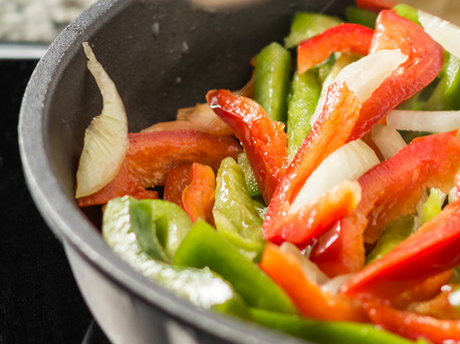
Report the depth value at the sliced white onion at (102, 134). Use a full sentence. From where the picture was taken, the sliced white onion at (102, 134) is about 56.6cm away.
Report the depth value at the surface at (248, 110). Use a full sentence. From where the picture was taken, the surface at (248, 110) is about 60.8cm away.
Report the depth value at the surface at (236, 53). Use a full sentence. From where the picture was taken, the surface at (236, 53) is about 64.4cm away.
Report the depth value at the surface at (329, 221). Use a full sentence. From where the picture was taken, the surface at (329, 221) is about 55.0cm away.
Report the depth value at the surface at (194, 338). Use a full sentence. From where the picture was taken, the surface at (194, 338) is about 46.4cm away.
